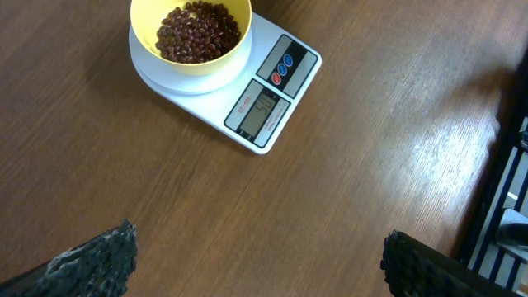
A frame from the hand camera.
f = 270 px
Is the gripper's aim off the scale at pixel (242, 98) by no more than 2 in? Reply YES or NO.

YES.

how far is the bowl at pixel (143, 13) off the gripper centerline, left or right?

4.9 in left.

Up-down offset from the TCP line to the bowl at pixel (143, 13), per the wrist camera?

3.0 in up.

Relative to the TCP, is the blue TARE button at pixel (289, 61) off to the right? Reply YES or NO.

YES.

5 in forward along the gripper axis — would that still leave it short of the bowl at pixel (143, 13)? Reply YES or NO.

YES.

How far forward is the blue TARE button at pixel (289, 61), measured from the fingertips along where the gripper points?

10.9 in.

please estimate depth for the display at pixel (265, 104)

12.7 in.

how much further does the gripper need to advance to be level with the scale at pixel (242, 98)

9.5 in.

